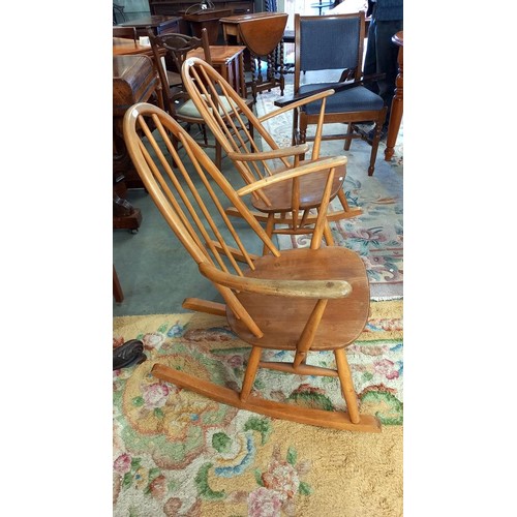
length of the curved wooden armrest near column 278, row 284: 37.6 cm.
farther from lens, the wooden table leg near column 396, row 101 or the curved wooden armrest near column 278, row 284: The wooden table leg.
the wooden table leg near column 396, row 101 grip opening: 6.4 cm.
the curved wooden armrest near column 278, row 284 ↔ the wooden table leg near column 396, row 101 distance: 190.8 cm.
